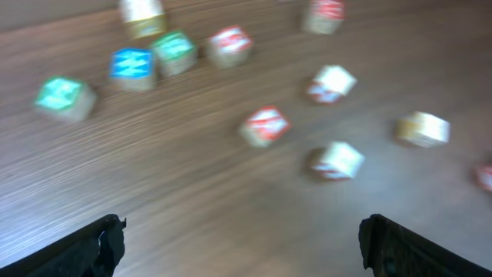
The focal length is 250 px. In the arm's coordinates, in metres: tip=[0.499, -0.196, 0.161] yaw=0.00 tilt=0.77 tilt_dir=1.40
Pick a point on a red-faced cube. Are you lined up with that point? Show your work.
Red-faced cube: at (337, 165)
Spot straight below the gripper: (217, 220)
Error right in the picture ≈ 0.118 m
Error up in the picture ≈ 0.055 m
Picture right, in the arm's axes = (cos(yaw), sin(yaw)) = (cos(0.00), sin(0.00)) = (1.000, 0.000)
Picture up, in the arm's axes = (-sin(yaw), cos(yaw)) = (0.000, 1.000)
Move = error right × picture right + error up × picture up = 0.118 × (1.000, 0.000) + 0.055 × (0.000, 1.000) = (0.118, 0.055) m
New position = tip + move = (0.499, -0.196) + (0.118, 0.055) = (0.617, -0.141) m
Distance to move = √(0.118² + 0.055²) = 0.130 m
Lined up (within 0.02 m)? 0.130 ≥ 0.02, so no
